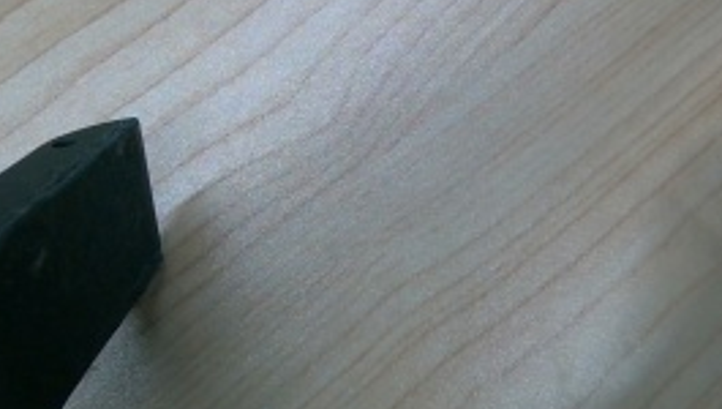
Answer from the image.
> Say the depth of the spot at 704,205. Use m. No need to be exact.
It's roughly 0.10 m from the lens.
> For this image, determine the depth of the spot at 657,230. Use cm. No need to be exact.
About 10 cm from the camera.
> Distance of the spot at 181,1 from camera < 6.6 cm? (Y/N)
N
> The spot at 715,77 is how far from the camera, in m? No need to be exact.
It's 0.10 m away.
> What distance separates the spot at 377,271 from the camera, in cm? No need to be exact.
About 10 cm from the camera.
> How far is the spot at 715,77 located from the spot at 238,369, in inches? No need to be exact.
Looks like 4 in.
